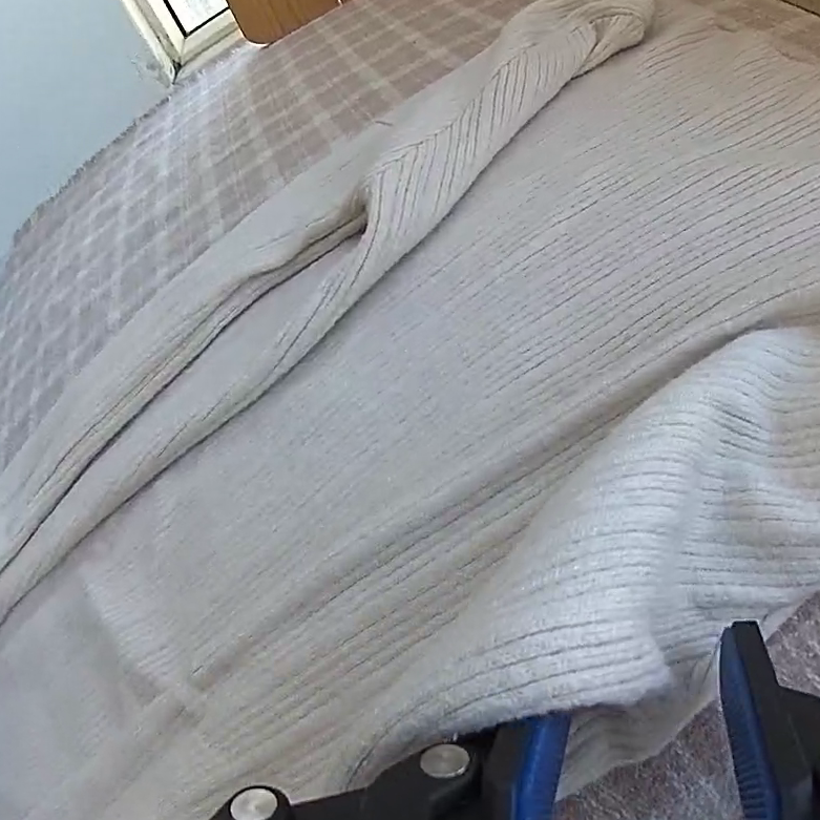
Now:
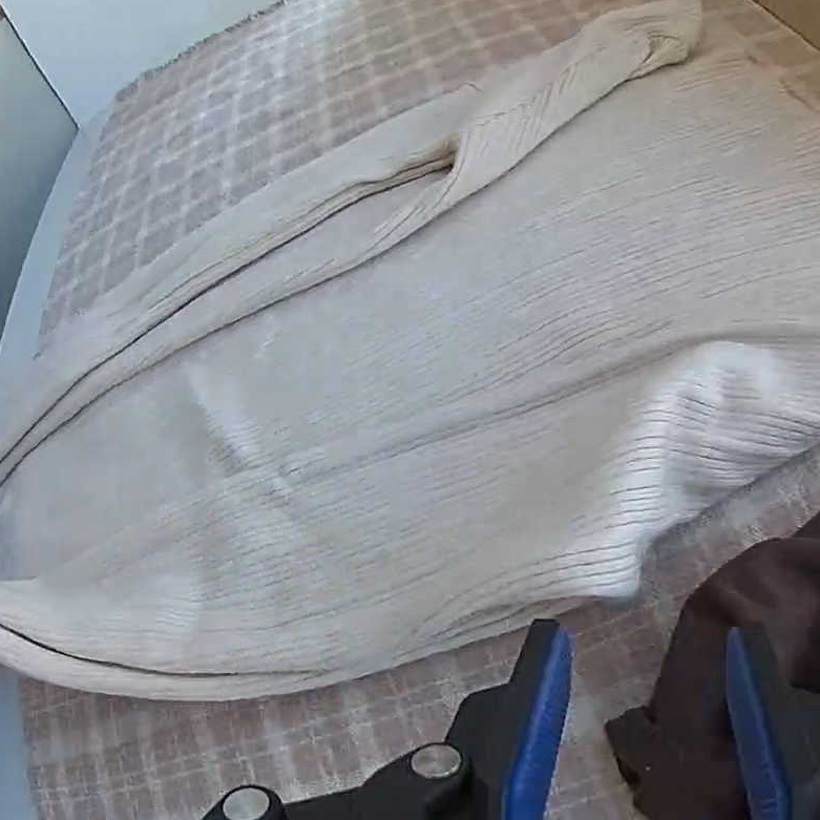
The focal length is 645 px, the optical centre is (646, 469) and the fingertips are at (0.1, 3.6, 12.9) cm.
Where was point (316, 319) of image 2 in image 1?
[222, 474]
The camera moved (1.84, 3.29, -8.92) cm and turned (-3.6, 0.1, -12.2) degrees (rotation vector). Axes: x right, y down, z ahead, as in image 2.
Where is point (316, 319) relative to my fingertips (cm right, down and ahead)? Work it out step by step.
In image 1: (222, 474)
Lens distortion: too large to triangulate
Depth ≈ 25.6 cm
Right of the camera ≈ -14.8 cm
Down from the camera ≈ -6.7 cm
From the fingertips = (right, down, depth) - fingertips = (-14.8, -6.7, 25.6) - (0.1, 3.6, 12.9) = (-14.9, -10.3, 12.7) cm
Is that point where the fingertips would close? no
